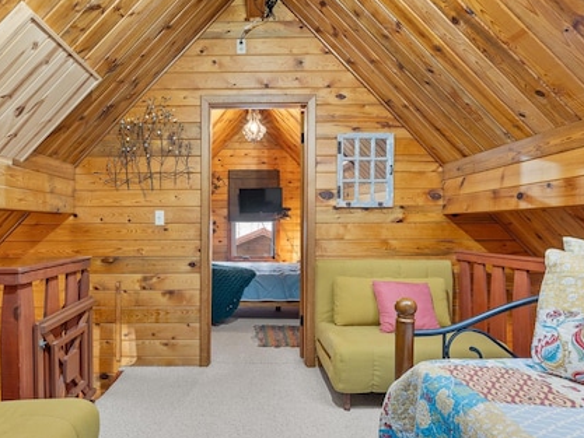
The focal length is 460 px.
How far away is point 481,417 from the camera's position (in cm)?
124

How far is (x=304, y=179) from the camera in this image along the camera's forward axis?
141 inches

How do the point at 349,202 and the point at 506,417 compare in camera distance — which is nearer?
the point at 506,417

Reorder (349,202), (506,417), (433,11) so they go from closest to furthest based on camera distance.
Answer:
(506,417), (433,11), (349,202)

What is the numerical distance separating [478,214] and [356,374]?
168 cm

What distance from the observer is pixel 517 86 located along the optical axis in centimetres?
239

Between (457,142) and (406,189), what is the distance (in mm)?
533

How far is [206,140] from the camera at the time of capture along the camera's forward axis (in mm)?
3480

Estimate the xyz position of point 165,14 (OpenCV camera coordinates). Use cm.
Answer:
(-78, -125, 280)

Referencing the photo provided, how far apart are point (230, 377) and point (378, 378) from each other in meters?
1.13

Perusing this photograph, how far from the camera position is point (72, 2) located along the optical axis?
2.03 meters

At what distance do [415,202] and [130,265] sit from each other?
223cm

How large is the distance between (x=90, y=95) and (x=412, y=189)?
2397mm

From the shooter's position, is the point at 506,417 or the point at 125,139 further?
the point at 125,139

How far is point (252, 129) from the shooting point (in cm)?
663

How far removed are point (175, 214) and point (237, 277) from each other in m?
1.61

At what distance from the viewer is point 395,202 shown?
11.9 feet

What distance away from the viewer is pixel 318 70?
141 inches

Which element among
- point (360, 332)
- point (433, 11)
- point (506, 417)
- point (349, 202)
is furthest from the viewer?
point (349, 202)

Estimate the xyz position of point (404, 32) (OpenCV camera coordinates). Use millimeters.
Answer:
(604, -1025, 2676)

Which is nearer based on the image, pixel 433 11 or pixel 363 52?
pixel 433 11

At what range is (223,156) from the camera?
7.95 metres

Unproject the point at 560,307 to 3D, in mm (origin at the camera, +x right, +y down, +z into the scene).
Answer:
(932, 313, 1714)
